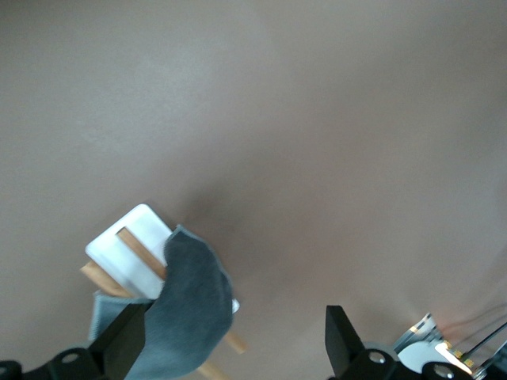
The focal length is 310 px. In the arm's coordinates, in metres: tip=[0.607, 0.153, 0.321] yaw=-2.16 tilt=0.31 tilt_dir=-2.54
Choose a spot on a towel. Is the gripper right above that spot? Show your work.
Towel: at (189, 317)
Spot straight below the gripper: (189, 195)
Gap right in the image ≈ -0.018 m
Gap up in the image ≈ -0.111 m
Image right, in the arm's axes = (cos(yaw), sin(yaw)) = (cos(-2.16), sin(-2.16)) = (-0.556, -0.831)
Image up, in the arm's axes = (-sin(yaw), cos(yaw)) = (0.831, -0.556)
Move = gap right · image right + gap up · image up = -0.018 · (-0.556, -0.831) + (-0.111) · (0.831, -0.556) = (-0.082, 0.077) m
Goal = tip + move = (0.607, 0.153) + (-0.082, 0.077) = (0.525, 0.230) m
Distance to move = √((-0.082)² + 0.077²) = 0.112 m
Lined up (within 0.02 m)? 0.112 ≥ 0.02, so no
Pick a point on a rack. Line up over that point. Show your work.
Rack: at (131, 245)
Spot straight below the gripper: (189, 195)
Gap right in the image ≈ -0.078 m
Gap up in the image ≈ -0.033 m
Image right, in the arm's axes = (cos(yaw), sin(yaw)) = (cos(-2.16), sin(-2.16)) = (-0.556, -0.831)
Image up, in the arm's axes = (-sin(yaw), cos(yaw)) = (0.831, -0.556)
Move = gap right · image right + gap up · image up = -0.078 · (-0.556, -0.831) + (-0.033) · (0.831, -0.556) = (0.016, 0.083) m
Goal = tip + move = (0.607, 0.153) + (0.016, 0.083) = (0.623, 0.236) m
Distance to move = √(0.016² + 0.083²) = 0.085 m
Lined up before the move (within 0.02 m)? 0.085 ≥ 0.02, so no
